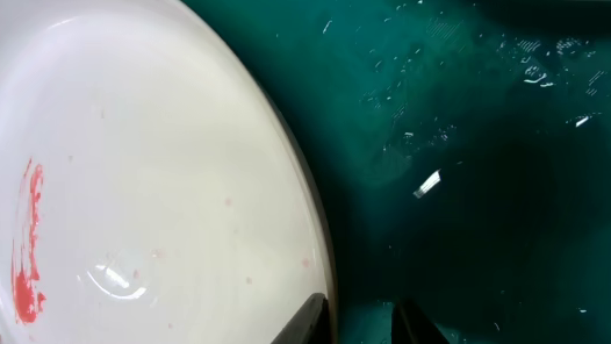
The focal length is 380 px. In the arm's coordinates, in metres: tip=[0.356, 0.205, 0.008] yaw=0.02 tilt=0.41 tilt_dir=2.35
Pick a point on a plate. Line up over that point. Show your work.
Plate: at (160, 260)
Where the gripper would land: (373, 293)
Gap right in the image ≈ -0.073 m
Gap up in the image ≈ 0.002 m
Image right, in the arm's axes = (cos(yaw), sin(yaw)) = (cos(0.02), sin(0.02)) = (1.000, 0.020)
Image up, in the arm's axes = (-sin(yaw), cos(yaw)) = (-0.020, 1.000)
Move = gap right × image right + gap up × image up = -0.073 × (1.000, 0.020) + 0.002 × (-0.020, 1.000) = (-0.073, 0.001) m
New position = tip + move = (0.356, 0.205) + (-0.073, 0.001) = (0.283, 0.206) m
Distance to move = √((-0.073)² + 0.001²) = 0.073 m
Already lined up (within 0.02 m)? 0.073 ≥ 0.02, so no
